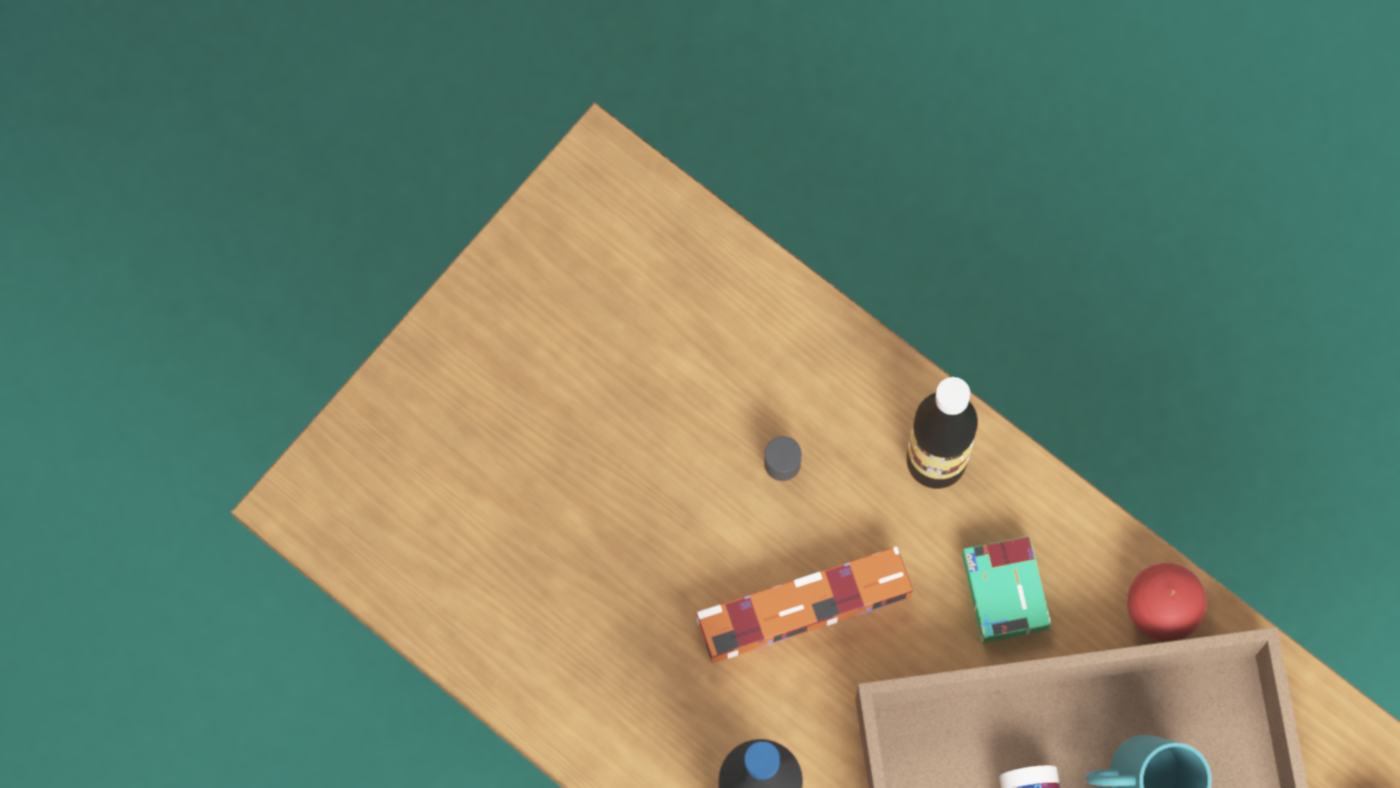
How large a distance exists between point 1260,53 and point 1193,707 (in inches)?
49.05

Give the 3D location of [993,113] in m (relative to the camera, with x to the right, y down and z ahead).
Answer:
(0.372, -0.356, 3.953)

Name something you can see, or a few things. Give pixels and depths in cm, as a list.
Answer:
- cylinder (782, 458): 303.5 cm
- box (1006, 589): 300.6 cm

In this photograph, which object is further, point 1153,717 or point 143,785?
point 143,785

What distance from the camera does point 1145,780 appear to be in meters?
2.96

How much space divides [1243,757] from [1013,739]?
220 millimetres

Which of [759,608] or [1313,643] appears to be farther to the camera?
[1313,643]

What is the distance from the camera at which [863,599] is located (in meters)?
3.00

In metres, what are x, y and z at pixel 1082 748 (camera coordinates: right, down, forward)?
(0.366, 0.340, 2.987)

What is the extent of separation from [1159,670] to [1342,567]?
2.781 feet

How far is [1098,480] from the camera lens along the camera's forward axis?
3.82 m

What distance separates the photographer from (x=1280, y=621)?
376.5 centimetres

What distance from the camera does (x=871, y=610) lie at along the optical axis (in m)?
3.03

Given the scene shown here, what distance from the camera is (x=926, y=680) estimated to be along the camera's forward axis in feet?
9.62

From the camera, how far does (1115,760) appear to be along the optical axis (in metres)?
2.95

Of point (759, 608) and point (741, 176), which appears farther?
point (741, 176)

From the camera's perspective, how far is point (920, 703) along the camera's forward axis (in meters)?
3.00

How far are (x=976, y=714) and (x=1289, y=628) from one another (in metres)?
0.89
